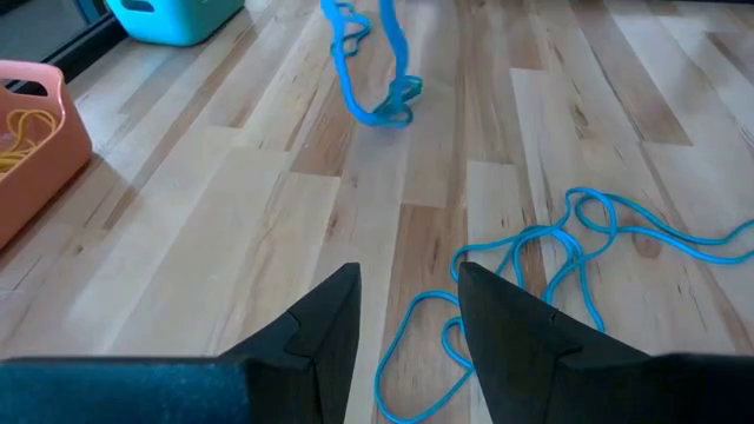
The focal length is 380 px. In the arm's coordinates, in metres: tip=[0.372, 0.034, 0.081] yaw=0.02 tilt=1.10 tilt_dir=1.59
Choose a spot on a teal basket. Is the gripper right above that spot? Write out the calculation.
Teal basket: pixel (177, 22)
Going straight down, the gripper lands at: (404, 390)
Offset right in the picture ≈ -0.207 m
Offset up in the picture ≈ 0.326 m
Picture right, in the arm's axes = (cos(yaw), sin(yaw)) = (cos(0.02), sin(0.02)) = (1.000, 0.020)
Picture up, in the arm's axes = (-sin(yaw), cos(yaw)) = (-0.020, 1.000)
Move = offset right × picture right + offset up × picture up = -0.207 × (1.000, 0.020) + 0.326 × (-0.020, 1.000) = (-0.214, 0.322) m
Target = tip + move = (0.372, 0.034) + (-0.214, 0.322) = (0.158, 0.356) m
Distance to move = √((-0.214)² + 0.322²) = 0.387 m
Lined up (within 0.02 m)? 0.387 ≥ 0.02, so no
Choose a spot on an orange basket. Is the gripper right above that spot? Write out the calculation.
Orange basket: pixel (38, 176)
Going straight down, the gripper lands at: (404, 390)
Offset right in the picture ≈ -0.222 m
Offset up in the picture ≈ 0.116 m
Picture right, in the arm's axes = (cos(yaw), sin(yaw)) = (cos(0.02), sin(0.02)) = (1.000, 0.020)
Picture up, in the arm's axes = (-sin(yaw), cos(yaw)) = (-0.020, 1.000)
Move = offset right × picture right + offset up × picture up = -0.222 × (1.000, 0.020) + 0.116 × (-0.020, 1.000) = (-0.224, 0.112) m
Target = tip + move = (0.372, 0.034) + (-0.224, 0.112) = (0.148, 0.146) m
Distance to move = √((-0.224)² + 0.112²) = 0.250 m
Lined up (within 0.02 m)? 0.250 ≥ 0.02, so no
